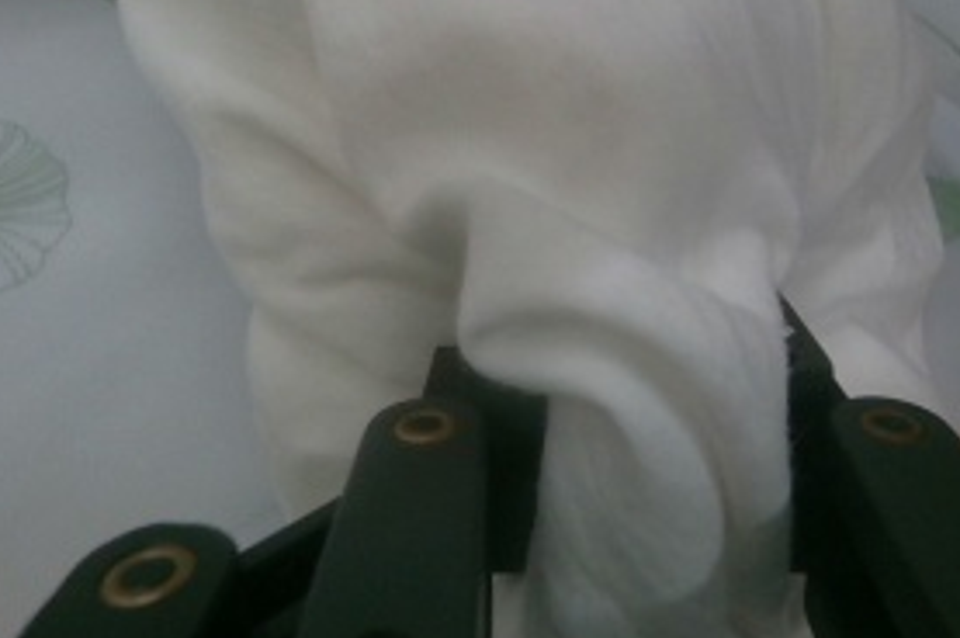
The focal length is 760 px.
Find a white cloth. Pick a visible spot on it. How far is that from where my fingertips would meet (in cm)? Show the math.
Where the fingertips would meet: at (608, 310), depth ≈ 11.4 cm
White cloth: at (538, 157), depth ≈ 8.5 cm
Ahead = object depth - fingertip depth = 8.5 - 11.4 = -2.9 cm
Right of the fingertips ≈ -1.0 cm
Down from the fingertips ≈ -1.9 cm
Straight-line distance = √(ahead² + right² + down²) = √((-2.9)² + (-1.0)² + (-1.9)²) = 3.6 cm
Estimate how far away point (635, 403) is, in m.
0.076
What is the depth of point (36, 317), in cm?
16.0
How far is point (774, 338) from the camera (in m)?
0.081
